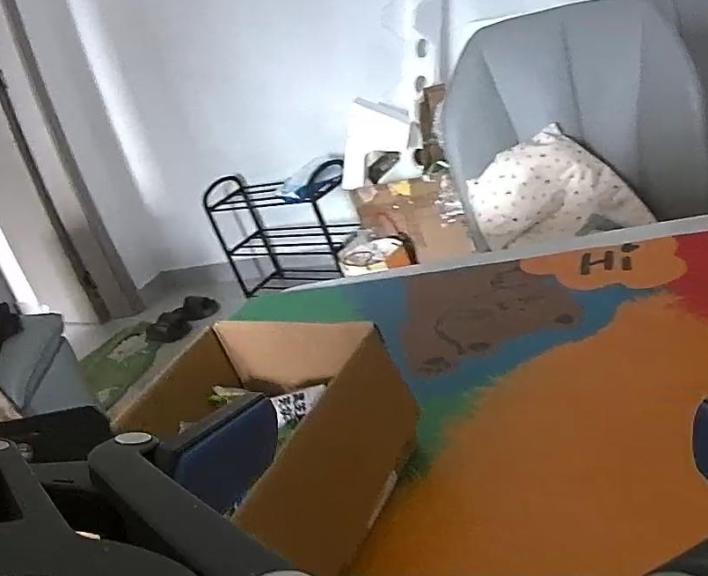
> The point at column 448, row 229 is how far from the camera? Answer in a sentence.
It's about 200.6 centimetres away.
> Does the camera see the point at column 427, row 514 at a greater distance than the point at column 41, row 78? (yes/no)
No.
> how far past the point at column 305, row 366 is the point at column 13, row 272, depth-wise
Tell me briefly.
About 312.3 centimetres further away.
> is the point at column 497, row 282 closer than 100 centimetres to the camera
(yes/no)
Yes.
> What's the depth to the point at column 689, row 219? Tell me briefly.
Roughly 56.9 centimetres.
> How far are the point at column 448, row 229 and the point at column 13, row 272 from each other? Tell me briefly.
Roughly 284.4 centimetres.
